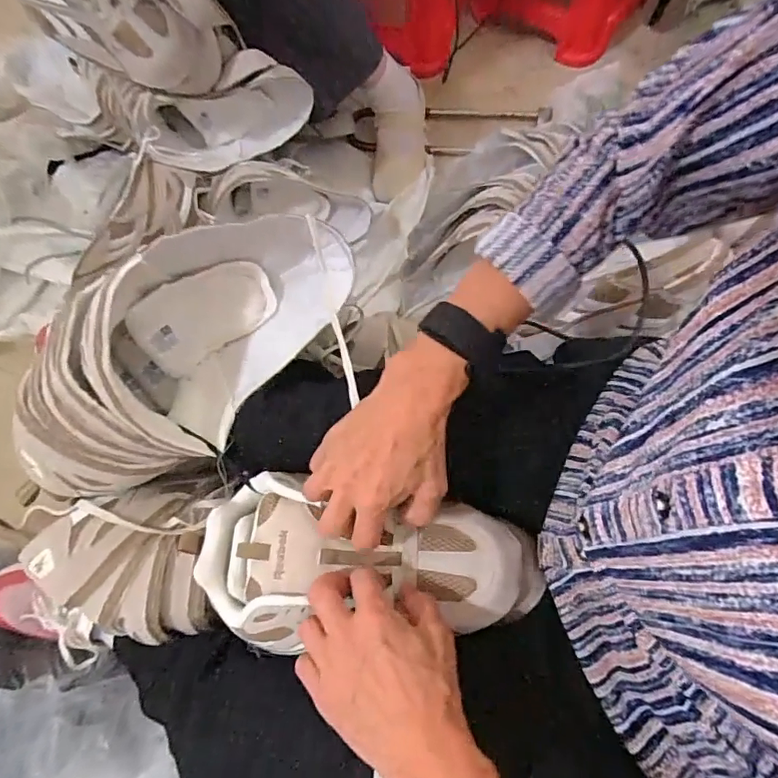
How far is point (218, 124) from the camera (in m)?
0.69
